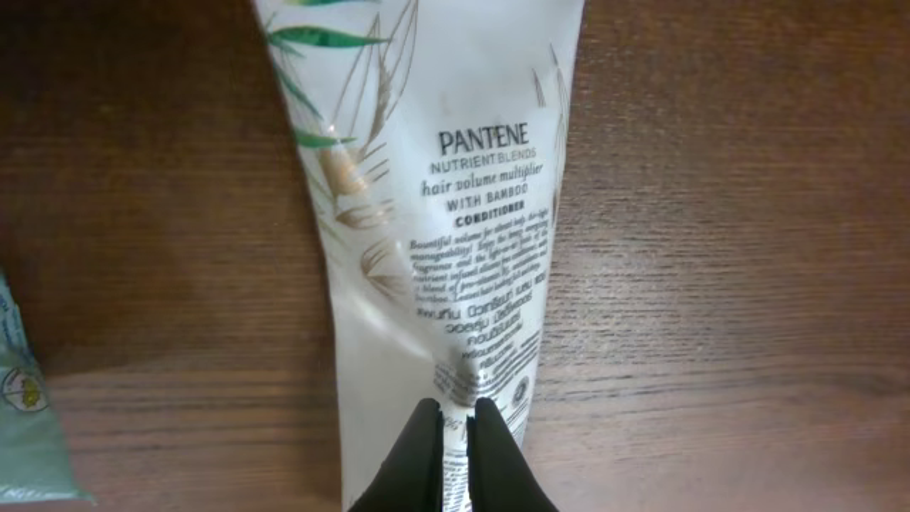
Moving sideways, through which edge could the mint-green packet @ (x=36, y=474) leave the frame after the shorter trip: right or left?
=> left
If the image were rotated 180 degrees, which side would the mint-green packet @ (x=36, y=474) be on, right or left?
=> right
